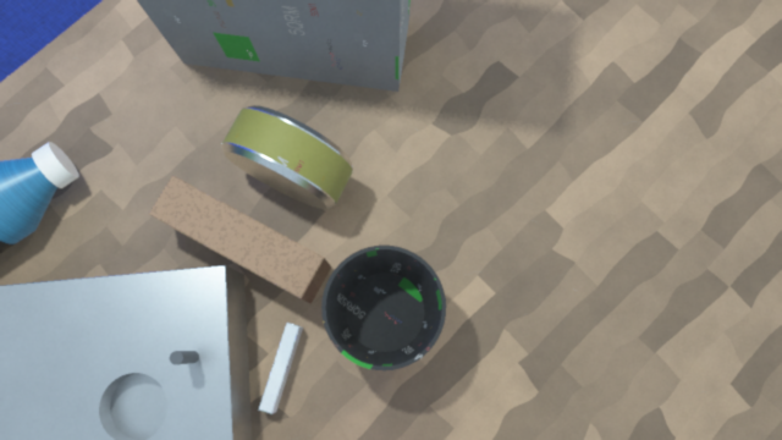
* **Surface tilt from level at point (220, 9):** 90°
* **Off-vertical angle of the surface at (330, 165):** 38°
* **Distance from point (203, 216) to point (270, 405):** 13.2 centimeters
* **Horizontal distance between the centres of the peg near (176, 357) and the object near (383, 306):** 12.2 centimeters
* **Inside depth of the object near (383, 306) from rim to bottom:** 6.0 centimeters
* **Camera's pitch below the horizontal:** 79°
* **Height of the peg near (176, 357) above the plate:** 3.2 centimeters
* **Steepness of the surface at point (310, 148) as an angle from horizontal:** 28°
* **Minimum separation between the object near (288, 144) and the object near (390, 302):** 4.0 centimeters
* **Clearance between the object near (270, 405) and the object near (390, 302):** 2.5 centimeters
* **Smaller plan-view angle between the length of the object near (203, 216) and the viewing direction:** 60°
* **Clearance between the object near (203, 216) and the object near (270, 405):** 1.7 centimeters
